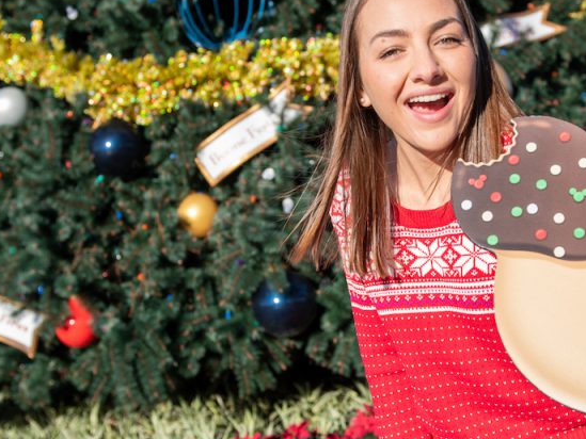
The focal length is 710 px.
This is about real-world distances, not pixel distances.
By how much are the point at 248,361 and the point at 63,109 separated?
1.90 meters

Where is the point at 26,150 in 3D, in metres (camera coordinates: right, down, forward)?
(-1.60, -0.42, 4.47)

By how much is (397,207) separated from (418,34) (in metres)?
0.35

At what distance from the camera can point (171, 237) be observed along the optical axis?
4.34 meters

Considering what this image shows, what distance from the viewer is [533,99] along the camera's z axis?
14.5 feet

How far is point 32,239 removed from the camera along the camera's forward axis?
4267 mm

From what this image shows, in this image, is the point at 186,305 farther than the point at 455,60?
Yes

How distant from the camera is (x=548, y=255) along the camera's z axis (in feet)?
3.60

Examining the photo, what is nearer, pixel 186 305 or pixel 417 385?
pixel 417 385

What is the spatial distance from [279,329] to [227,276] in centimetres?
42

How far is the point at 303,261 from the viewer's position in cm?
403

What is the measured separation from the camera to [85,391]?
5282 millimetres

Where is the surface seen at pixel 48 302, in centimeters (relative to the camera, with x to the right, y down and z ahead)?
(-139, 47, 424)

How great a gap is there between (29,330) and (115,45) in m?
1.78

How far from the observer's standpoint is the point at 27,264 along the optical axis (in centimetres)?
425

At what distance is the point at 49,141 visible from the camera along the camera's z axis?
14.3 feet

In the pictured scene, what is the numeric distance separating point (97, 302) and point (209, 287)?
64 centimetres

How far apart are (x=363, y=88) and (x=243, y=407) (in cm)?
364

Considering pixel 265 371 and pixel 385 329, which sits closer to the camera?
pixel 385 329

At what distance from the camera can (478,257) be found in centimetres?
122

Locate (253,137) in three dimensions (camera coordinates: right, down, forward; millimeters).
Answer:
(-223, -473, 4145)
